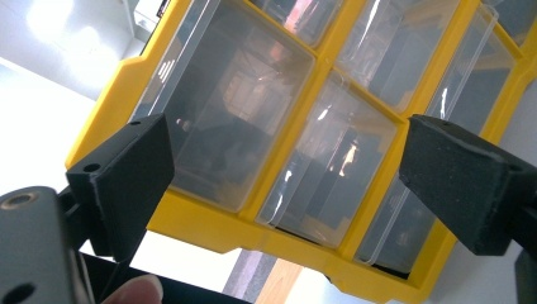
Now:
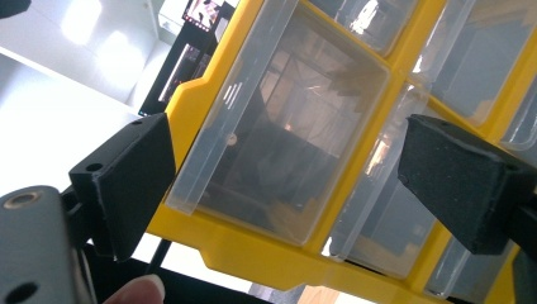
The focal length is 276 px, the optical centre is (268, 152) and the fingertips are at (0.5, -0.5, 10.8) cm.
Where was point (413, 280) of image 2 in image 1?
[343, 248]
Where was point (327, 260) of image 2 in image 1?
[261, 226]
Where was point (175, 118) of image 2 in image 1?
[114, 93]
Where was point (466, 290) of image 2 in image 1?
[394, 259]
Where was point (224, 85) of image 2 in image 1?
[160, 62]
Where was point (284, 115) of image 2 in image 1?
[229, 99]
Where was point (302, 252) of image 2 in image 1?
[237, 218]
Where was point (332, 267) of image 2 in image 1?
[266, 234]
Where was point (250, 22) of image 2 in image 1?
[184, 7]
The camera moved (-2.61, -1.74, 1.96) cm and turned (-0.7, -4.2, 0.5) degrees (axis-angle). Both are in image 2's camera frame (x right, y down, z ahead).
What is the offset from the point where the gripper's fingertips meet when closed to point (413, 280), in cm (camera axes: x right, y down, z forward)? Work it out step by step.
In image 1: (343, 248)
Lens distortion: small
Without the rotation = (343, 248) rotated by (0.7, 4.2, -0.5) degrees = (366, 246)
Shift in x = 366 − 413 = -47 px
Pixels from centre = 366 − 268 = 98 px
Depth = (focal length × move right − pixels from centre × move ahead) / shift = (276 × (-2.61) − 98 × 1.96) / (-47) = (-720.36 − 192.08) / (-47) = -912.44 / (-47) = 19.4 cm
Right of the camera = (x − centre x) × depth / focal length = (413 − 268) × 19.4 / 276 = 10.2 cm
Down from the camera = (y − centre y) × depth / focal length = (280 − 152) × 19.4 / 276 = 9.0 cm
From the fingertips = (right, down, depth) − fingertips = (10.2, 9.0, 19.4) − (0.5, -0.5, 10.8) = (9.7, 9.5, 8.6) cm
Would closing now pinch that exact spot? no
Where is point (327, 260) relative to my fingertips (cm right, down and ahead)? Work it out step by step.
In image 1: (261, 226)
Lens distortion: small
Without the rotation = (261, 226) rotated by (0.7, 4.2, -0.5) degrees = (282, 222)
Shift in x = 282 − 327 = -45 px
Pixels from centre = 282 − 268 = 14 px
Depth = (focal length × move right − pixels from centre × move ahead) / shift = (276 × (-2.61) − 14 × 1.96) / (-45) = (-720.36 − 27.44) / (-45) = -747.8 / (-45) = 16.6 cm
Right of the camera = (x − centre x) × depth / focal length = (327 − 268) × 16.6 / 276 = 3.5 cm
Down from the camera = (y − centre y) × depth / focal length = (260 − 152) × 16.6 / 276 = 6.5 cm
From the fingertips = (right, down, depth) − fingertips = (3.5, 6.5, 16.6) − (0.5, -0.5, 10.8) = (3.0, 7.0, 5.8) cm
Would closing now pinch that exact spot? no
